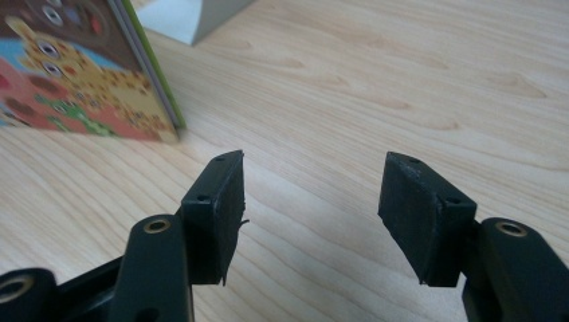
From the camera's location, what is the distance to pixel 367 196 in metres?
0.16

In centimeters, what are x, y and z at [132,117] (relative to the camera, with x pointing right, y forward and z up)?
(-8.9, 17.0, 2.5)

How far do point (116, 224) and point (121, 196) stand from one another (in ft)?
0.06

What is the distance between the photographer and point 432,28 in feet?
0.84

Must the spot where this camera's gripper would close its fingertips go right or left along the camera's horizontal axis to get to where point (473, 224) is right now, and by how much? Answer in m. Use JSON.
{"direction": "right", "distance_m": 0.037}

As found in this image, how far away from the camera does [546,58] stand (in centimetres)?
23.0

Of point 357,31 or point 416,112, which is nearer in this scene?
point 416,112

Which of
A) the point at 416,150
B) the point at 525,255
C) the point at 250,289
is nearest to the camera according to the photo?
the point at 525,255

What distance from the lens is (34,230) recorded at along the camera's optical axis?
15.0cm

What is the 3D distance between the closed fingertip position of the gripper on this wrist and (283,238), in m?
0.05

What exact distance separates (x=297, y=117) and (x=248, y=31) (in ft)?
0.36

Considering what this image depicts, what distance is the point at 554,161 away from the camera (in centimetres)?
17.4

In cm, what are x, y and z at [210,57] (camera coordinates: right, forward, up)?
(-6.0, 23.4, 8.3)

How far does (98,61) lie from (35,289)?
0.412 ft

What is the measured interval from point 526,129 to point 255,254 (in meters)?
0.19

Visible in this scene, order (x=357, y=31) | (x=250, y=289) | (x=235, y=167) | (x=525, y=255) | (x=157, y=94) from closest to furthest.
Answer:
(x=525, y=255), (x=235, y=167), (x=250, y=289), (x=157, y=94), (x=357, y=31)

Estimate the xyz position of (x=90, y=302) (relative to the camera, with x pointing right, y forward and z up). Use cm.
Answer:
(-4.1, 6.2, -3.0)

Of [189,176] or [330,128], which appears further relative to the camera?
[330,128]

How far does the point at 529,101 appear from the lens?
20.3 cm

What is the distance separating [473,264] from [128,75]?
162mm

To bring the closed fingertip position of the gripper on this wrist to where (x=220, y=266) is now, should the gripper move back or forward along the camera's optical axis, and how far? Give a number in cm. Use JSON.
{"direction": "back", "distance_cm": 3.7}

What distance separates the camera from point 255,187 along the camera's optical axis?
16.6cm

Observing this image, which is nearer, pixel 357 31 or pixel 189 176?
pixel 189 176

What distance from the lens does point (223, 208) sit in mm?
76

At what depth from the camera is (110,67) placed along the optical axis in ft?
0.48

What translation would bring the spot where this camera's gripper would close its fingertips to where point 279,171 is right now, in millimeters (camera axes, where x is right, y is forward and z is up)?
(-11, 59, 0)

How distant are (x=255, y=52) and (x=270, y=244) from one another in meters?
0.16
